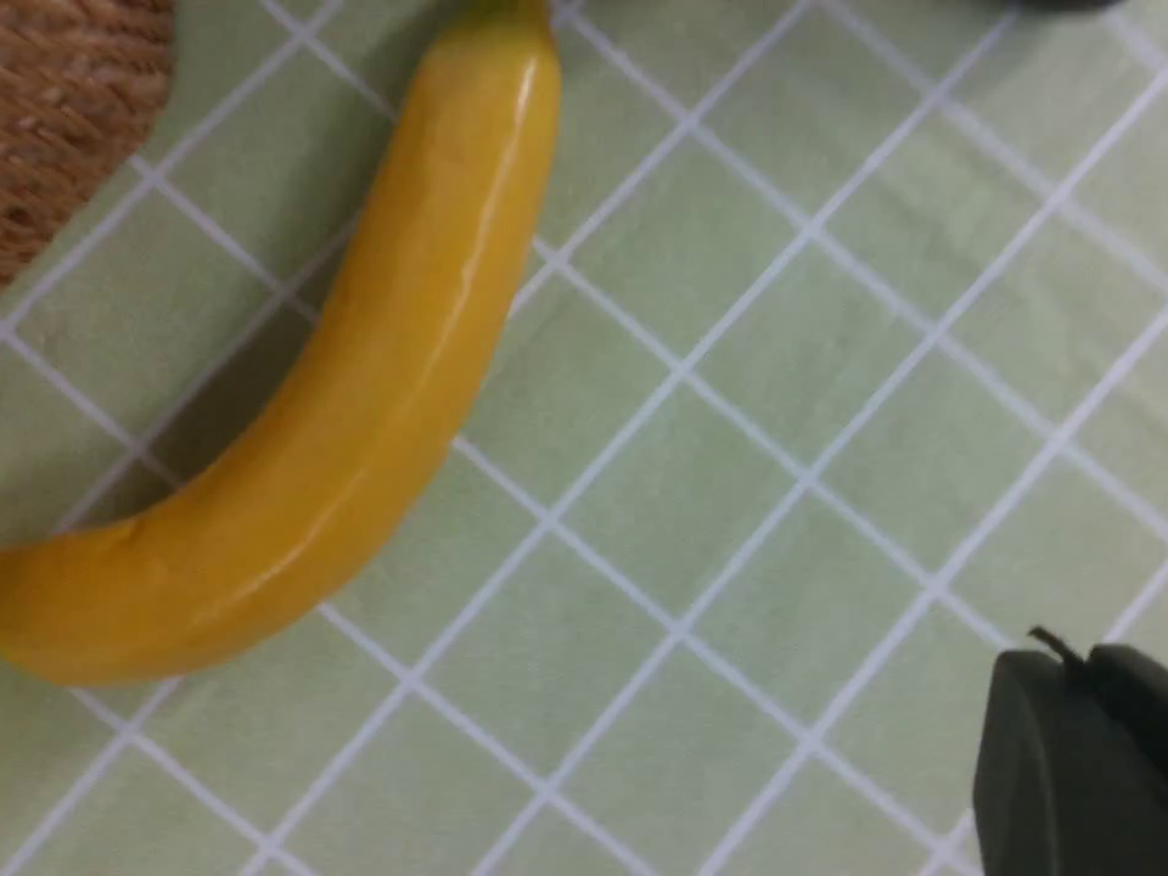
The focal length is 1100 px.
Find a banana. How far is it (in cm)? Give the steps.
Pixel: (380, 366)
Opposite edges: (41, 677), (555, 139)
Apparent size = √((555 - 41)² + (677 - 139)²) = 744 px
Physical size ≈ 14.4 cm
Depth = focal length · physical size / apparent size = 1100 · 14.4 / 744 = 21.3 cm
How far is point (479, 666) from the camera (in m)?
0.244
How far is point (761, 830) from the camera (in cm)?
24.5
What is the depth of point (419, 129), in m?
0.217
